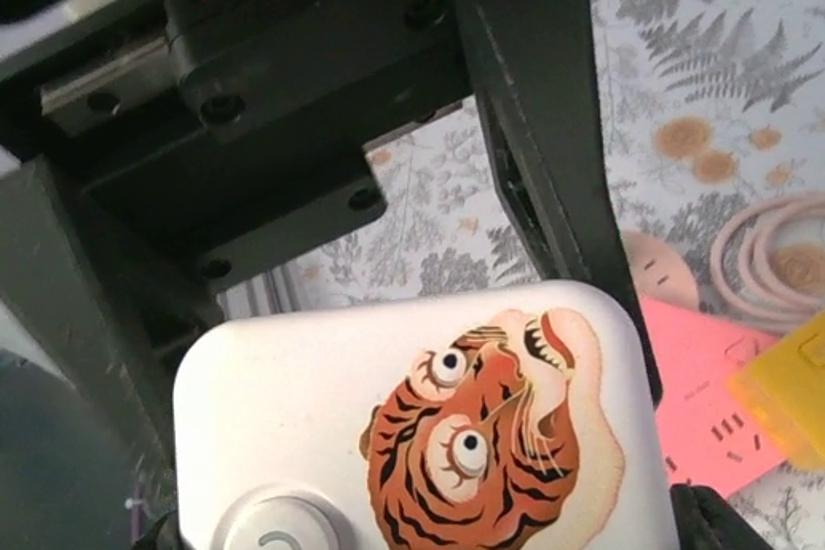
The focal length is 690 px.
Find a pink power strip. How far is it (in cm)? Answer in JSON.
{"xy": [718, 447], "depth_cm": 35.9}
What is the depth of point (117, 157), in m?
0.139
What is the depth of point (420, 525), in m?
0.075
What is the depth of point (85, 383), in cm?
11.1
